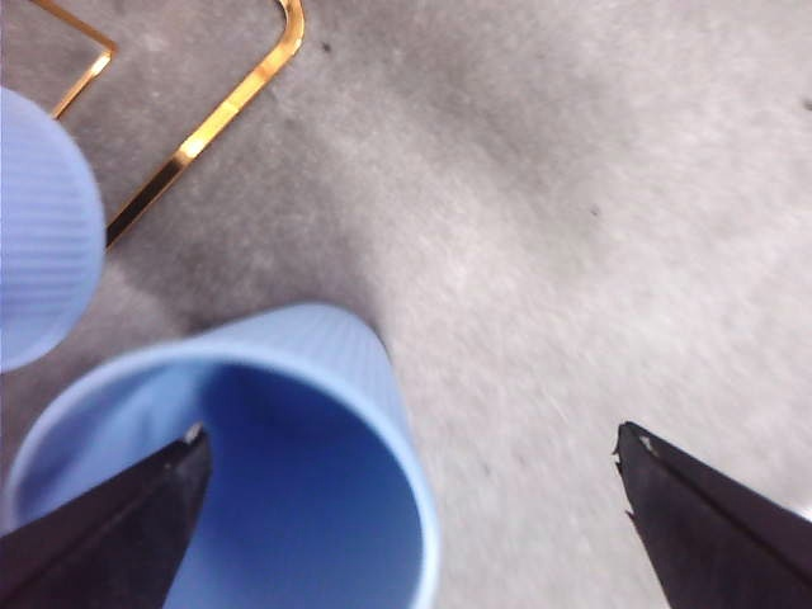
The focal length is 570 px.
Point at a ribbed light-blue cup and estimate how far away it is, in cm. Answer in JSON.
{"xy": [52, 216], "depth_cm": 14.8}
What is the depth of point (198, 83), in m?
0.20
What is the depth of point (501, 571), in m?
0.23
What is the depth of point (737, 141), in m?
0.20
